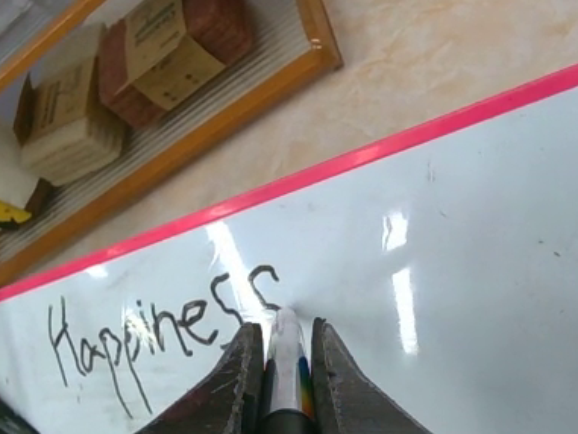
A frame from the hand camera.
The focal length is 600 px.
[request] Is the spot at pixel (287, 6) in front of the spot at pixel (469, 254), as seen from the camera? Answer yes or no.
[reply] no
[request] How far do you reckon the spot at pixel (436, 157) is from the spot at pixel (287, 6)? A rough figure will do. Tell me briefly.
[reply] Close to 417 mm.
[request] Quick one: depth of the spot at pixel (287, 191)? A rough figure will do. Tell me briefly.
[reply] 214 mm from the camera.
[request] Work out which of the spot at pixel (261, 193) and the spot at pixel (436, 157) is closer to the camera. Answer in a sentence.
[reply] It looks like the spot at pixel (436, 157) is nearer.
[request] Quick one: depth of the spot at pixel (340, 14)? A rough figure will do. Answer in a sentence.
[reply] It's 535 mm away.
